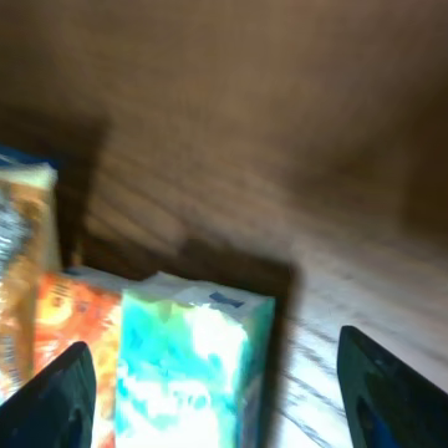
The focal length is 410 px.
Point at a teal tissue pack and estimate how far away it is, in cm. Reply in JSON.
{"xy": [196, 322], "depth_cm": 13.3}
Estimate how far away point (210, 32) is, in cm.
15.4
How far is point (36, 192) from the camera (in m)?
0.163
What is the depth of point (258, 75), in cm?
14.6
